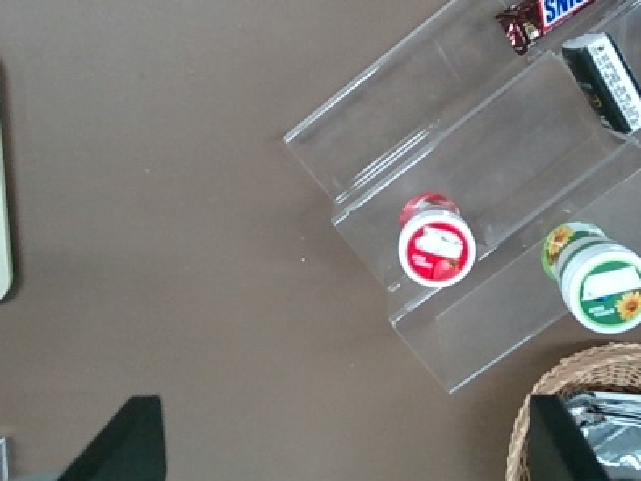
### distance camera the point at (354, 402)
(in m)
Roughly 0.669 meters

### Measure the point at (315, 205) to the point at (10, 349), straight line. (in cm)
Roughly 33.9 centimeters

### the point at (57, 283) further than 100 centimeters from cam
No

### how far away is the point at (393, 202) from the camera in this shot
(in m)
Roughly 0.578 meters

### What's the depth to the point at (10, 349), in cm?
Roughly 69.2 centimeters

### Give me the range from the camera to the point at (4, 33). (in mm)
Roughly 598 millimeters

